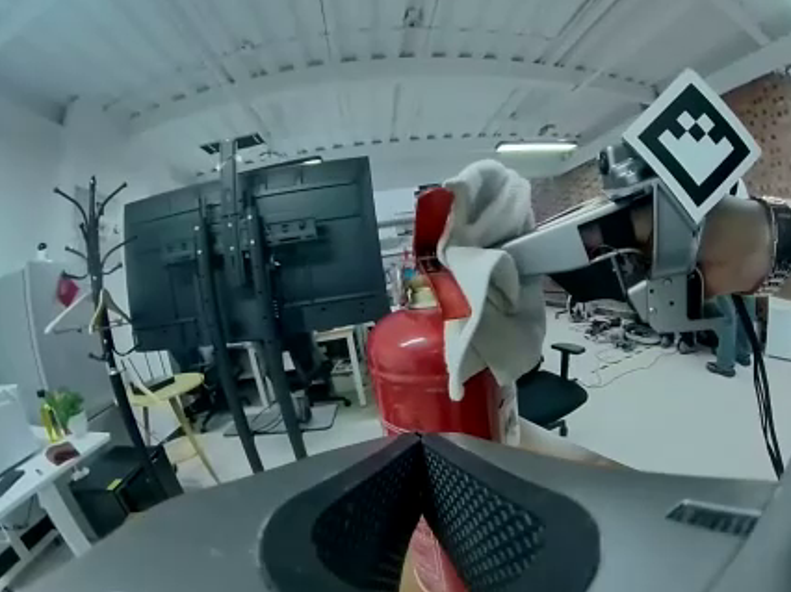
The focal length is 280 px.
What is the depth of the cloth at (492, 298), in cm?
20.0
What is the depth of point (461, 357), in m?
0.177
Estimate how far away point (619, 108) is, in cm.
289.0
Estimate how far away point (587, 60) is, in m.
2.021
